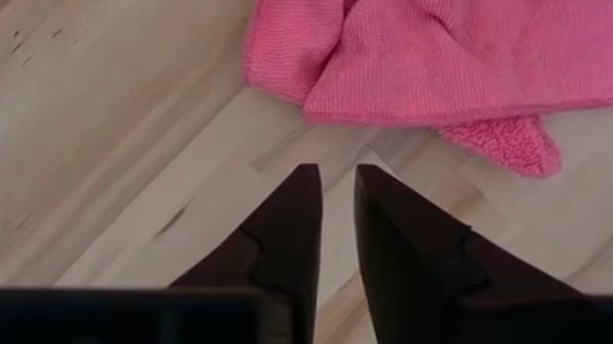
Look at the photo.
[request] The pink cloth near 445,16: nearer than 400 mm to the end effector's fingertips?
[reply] Yes.
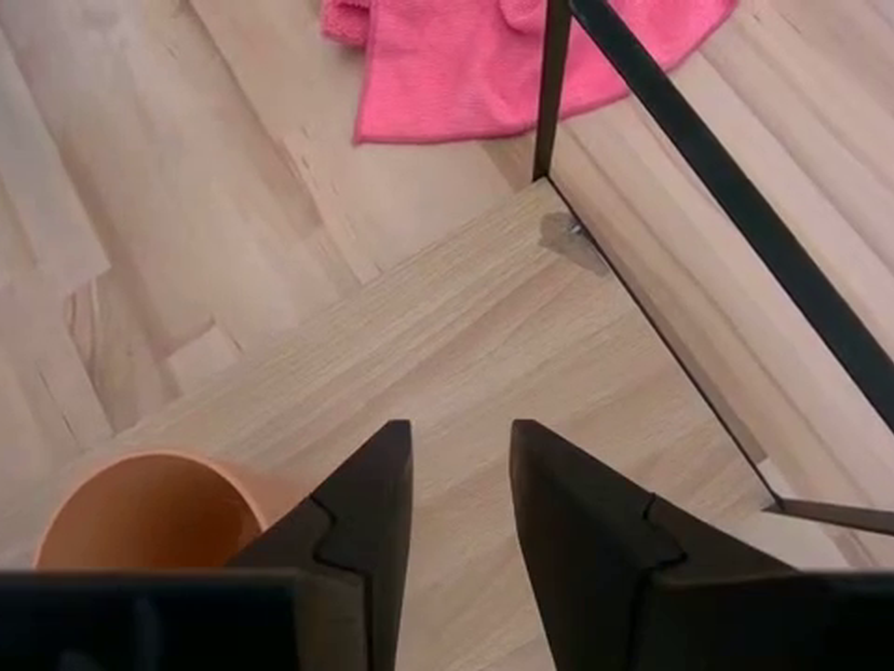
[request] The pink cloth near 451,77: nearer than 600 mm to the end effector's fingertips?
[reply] Yes.
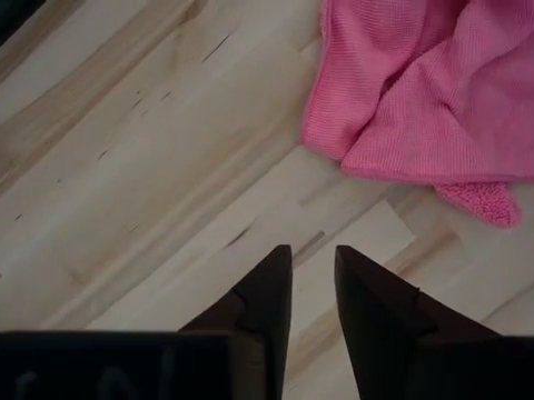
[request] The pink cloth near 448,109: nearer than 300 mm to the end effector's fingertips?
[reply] Yes.
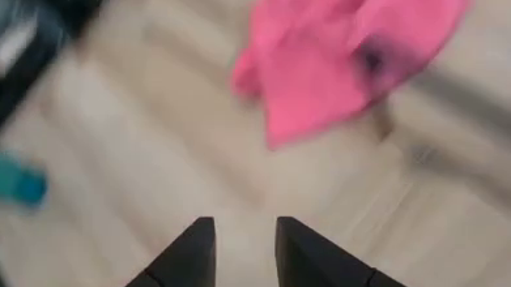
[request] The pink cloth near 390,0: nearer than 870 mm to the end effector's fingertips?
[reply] Yes.
